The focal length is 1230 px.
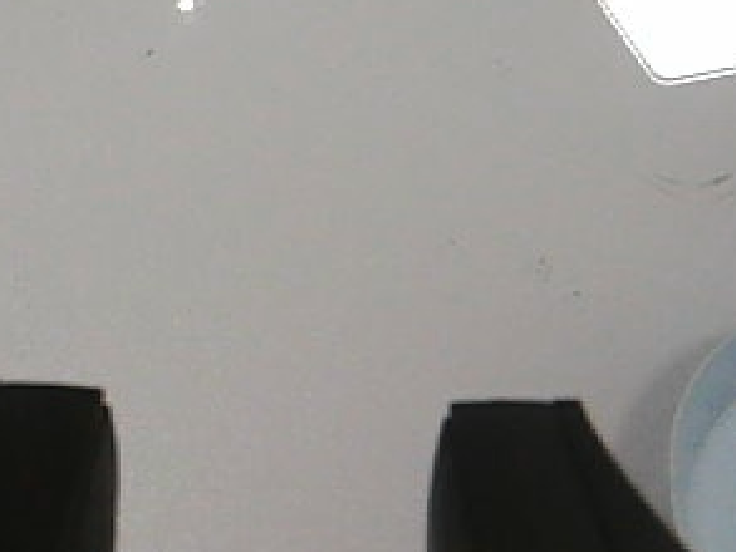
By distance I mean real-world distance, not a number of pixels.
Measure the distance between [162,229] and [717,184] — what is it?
23.2 cm

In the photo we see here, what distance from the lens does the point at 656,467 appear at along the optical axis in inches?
17.07

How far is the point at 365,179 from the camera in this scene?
0.521 m

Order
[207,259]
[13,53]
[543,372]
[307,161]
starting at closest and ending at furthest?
[543,372] → [207,259] → [307,161] → [13,53]

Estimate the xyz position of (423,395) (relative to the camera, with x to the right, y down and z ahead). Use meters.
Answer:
(0.020, 0.043, 0.450)

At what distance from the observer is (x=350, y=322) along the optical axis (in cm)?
47.1

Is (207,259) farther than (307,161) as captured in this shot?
No

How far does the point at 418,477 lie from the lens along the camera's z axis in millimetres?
428

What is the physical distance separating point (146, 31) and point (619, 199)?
9.33 inches

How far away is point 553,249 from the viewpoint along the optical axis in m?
0.498

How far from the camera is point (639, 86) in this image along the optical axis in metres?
0.566

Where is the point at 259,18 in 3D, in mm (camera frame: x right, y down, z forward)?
(-53, -126, 593)

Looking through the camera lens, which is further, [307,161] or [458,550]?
[307,161]

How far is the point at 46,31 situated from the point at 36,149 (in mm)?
83

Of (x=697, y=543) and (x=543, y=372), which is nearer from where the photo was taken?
(x=697, y=543)

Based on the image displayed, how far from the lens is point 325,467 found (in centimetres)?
42.9

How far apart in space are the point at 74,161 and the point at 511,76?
0.664ft

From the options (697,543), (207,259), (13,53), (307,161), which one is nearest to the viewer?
(697,543)

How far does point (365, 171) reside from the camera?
1.721 feet

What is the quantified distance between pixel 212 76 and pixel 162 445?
0.656 ft

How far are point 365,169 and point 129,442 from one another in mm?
162

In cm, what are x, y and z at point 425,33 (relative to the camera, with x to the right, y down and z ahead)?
(2.8, -11.6, 58.7)

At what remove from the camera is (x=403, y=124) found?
0.545 metres
